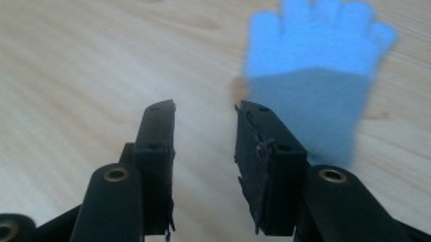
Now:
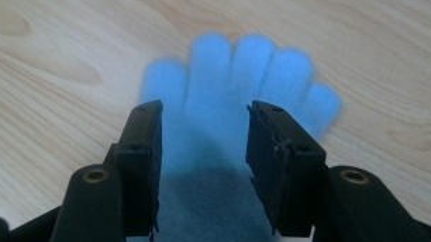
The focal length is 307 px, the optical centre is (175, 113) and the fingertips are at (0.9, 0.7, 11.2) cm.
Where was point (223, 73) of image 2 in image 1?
[307, 19]
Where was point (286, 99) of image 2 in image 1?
[354, 36]
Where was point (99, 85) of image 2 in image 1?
[217, 30]
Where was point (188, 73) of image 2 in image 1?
[281, 20]
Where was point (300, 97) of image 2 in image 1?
[365, 33]
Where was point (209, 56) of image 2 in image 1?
[295, 9]
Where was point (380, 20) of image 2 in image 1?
out of view
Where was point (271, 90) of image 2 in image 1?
[343, 29]
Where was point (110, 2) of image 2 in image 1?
out of view
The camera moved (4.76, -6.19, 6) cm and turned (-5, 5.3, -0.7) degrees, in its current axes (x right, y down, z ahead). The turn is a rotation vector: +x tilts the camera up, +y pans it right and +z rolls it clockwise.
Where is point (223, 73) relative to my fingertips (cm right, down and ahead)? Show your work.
In image 1: (307, 19)
Lens distortion: small
With the camera's turn undone = (307, 19) rotated by (5, -5.3, 0.7) degrees = (279, -6)
Shift in y = -6 − 73 = -79 px
Pixels from centre = -6 − 113 = -119 px
Depth = (focal length × move down − pixels from centre × move ahead) ÷ shift = (307 × (-6.19) − (-119) × 6) ÷ (-79) = (-1900.33 − (-714)) ÷ (-79) = -1186.33 ÷ (-79) = 15.0 cm
Right of the camera = (x − centre x) × depth ÷ focal length = (223 − 175) × 15.0 ÷ 307 = 2.3 cm
Down from the camera = (y − centre y) × depth ÷ focal length = (73 − 113) × 15.0 ÷ 307 = -2.0 cm
Offset = (right, down, depth) − fingertips = (2.3, -2.0, 15.0) − (0.9, 0.7, 11.2) = (1.4, -2.7, 3.8) cm
Between the fingers? no
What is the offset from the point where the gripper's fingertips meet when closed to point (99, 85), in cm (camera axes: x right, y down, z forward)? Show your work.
In image 1: (217, 30)
Lens distortion: small
With the camera's turn undone = (217, 30) rotated by (5, -5.3, 0.7) degrees = (190, 2)
Shift in x = 190 − 99 = 91 px
Pixels from centre = 190 − 175 = 15 px
Depth = (focal length × move right − pixels from centre × move ahead) ÷ shift = (307 × 4.76 − 15 × 6) ÷ 91 = (1461.32 − 90) ÷ 91 = 1371.32 ÷ 91 = 15.1 cm
Right of the camera = (x − centre x) × depth ÷ focal length = (99 − 175) × 15.1 ÷ 307 = -3.7 cm
Down from the camera = (y − centre y) × depth ÷ focal length = (85 − 113) × 15.1 ÷ 307 = -1.4 cm
Offset = (right, down, depth) − fingertips = (-3.7, -1.4, 15.1) − (0.9, 0.7, 11.2) = (-4.6, -2.1, 3.9) cm
Between the fingers? no
